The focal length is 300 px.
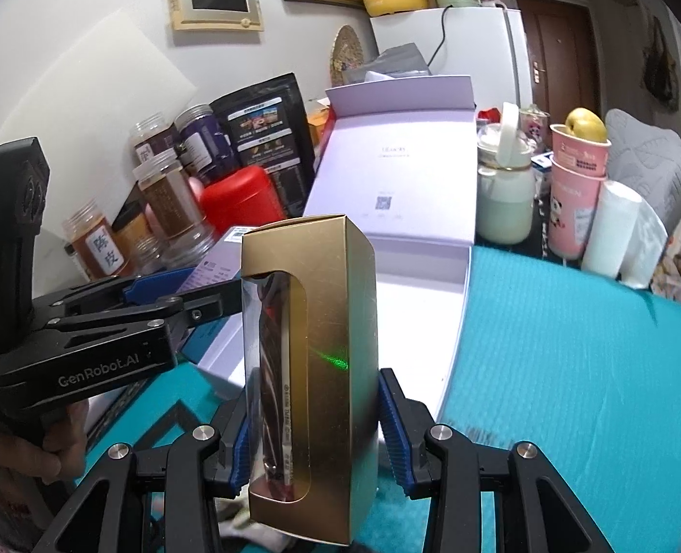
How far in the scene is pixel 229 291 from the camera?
5.74 inches

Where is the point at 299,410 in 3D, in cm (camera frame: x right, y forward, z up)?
(-1.2, 8.2, -4.0)

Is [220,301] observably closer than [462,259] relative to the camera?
Yes

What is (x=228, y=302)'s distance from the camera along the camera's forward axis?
0.477 feet

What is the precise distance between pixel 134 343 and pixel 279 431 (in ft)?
0.190

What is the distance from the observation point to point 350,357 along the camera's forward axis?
84 millimetres

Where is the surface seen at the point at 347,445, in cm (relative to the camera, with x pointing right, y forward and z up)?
(0.3, 7.7, -4.9)

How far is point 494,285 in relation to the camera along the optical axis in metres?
0.317

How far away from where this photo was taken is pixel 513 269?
1.067ft

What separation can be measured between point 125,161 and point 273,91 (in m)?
0.243

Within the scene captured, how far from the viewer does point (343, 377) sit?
8.2cm

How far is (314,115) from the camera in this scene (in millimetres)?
646

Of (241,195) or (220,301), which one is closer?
(220,301)

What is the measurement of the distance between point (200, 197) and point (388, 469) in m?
0.384

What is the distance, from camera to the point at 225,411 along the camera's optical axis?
0.278 feet

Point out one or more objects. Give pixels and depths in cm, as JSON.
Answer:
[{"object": "gold carton", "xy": [329, 353], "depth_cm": 8.4}, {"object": "white box", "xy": [426, 314], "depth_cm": 31.1}]

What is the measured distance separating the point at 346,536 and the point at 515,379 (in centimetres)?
22.4

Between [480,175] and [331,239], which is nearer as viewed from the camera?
[331,239]
